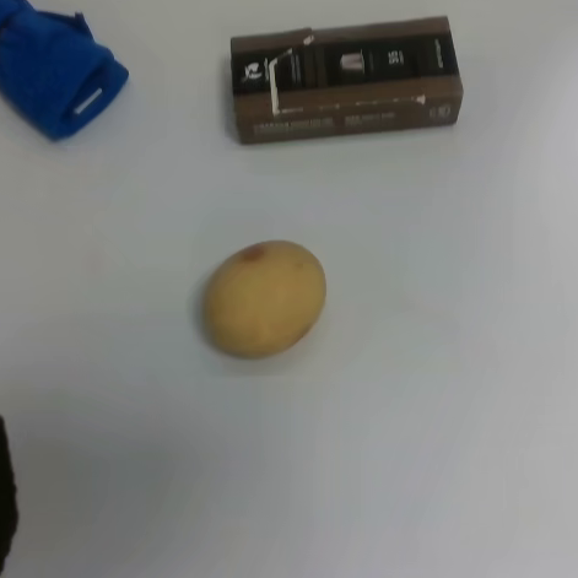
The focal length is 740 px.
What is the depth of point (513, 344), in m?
0.434
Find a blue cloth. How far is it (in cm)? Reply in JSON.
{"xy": [21, 44], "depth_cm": 48.5}
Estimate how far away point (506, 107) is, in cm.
50.4
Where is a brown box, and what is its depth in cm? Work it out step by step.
Location: (346, 77)
Edge pixels: (232, 91), (458, 69)
Apparent size = √((458 - 232)² + (91 - 69)²) = 227 px
Real size ≈ 14.4 cm
Distance = focal length × real size / apparent size = 740 × 14.4 / 227 = 46.9 cm
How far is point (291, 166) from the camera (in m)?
0.495
